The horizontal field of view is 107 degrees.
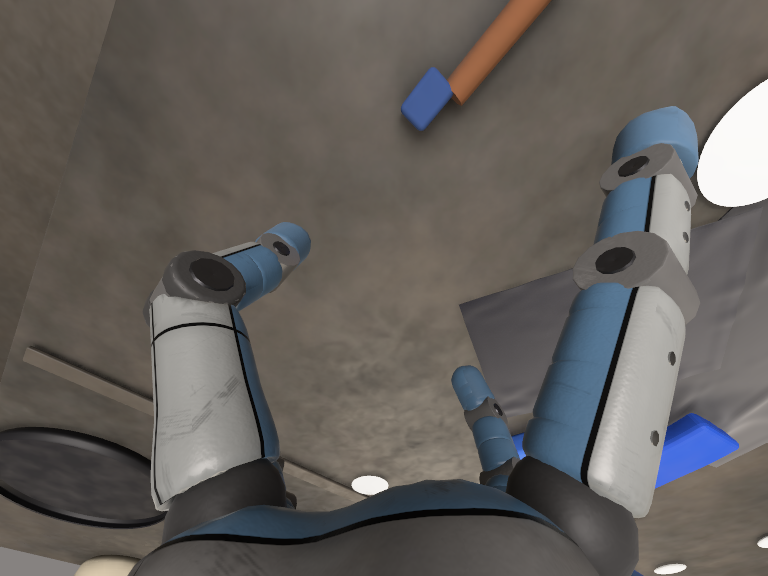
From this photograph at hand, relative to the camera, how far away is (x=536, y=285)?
0.299m

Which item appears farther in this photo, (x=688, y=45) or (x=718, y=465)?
(x=718, y=465)

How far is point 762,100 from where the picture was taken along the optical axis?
0.213m

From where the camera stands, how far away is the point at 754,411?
1.294 ft

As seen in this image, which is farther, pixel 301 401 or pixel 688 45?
pixel 301 401

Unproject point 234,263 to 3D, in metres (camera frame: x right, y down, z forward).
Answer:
(-0.036, -0.006, 0.068)

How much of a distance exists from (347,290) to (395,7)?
229 millimetres

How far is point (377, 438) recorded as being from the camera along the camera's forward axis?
1.450ft

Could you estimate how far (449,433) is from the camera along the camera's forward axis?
0.434 m

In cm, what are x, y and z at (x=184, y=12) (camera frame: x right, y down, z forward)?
(-13.7, -18.9, 19.5)

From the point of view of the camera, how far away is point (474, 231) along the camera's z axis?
272 mm

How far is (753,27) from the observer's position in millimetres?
196

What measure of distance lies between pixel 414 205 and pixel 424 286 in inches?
3.42

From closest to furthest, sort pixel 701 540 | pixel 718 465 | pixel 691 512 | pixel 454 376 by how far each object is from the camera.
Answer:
1. pixel 454 376
2. pixel 718 465
3. pixel 691 512
4. pixel 701 540

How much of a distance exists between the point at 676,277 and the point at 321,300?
0.291 meters

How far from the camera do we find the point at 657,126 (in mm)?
66

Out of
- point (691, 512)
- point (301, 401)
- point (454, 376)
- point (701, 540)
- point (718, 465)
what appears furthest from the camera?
point (701, 540)

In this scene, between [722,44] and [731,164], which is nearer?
[722,44]

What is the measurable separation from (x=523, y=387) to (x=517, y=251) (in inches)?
7.95

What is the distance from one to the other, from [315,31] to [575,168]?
0.230m

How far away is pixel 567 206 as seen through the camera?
0.849 feet

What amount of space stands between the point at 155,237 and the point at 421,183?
0.859 feet

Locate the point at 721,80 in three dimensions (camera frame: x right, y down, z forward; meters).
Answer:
(0.251, -0.154, 0.211)
